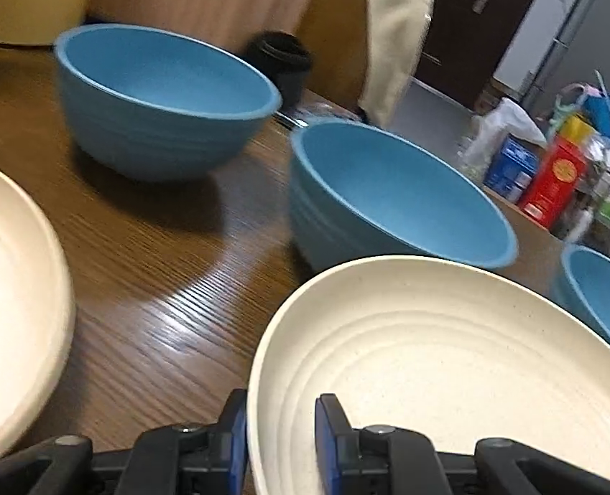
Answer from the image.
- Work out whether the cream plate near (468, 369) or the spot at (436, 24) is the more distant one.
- the spot at (436, 24)
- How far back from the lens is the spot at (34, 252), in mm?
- 218 mm
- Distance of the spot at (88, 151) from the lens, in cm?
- 31.1 cm
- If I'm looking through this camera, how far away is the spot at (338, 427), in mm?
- 119 mm
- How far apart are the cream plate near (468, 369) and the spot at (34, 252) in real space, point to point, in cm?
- 20.0 cm
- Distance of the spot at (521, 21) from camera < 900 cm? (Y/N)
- Y
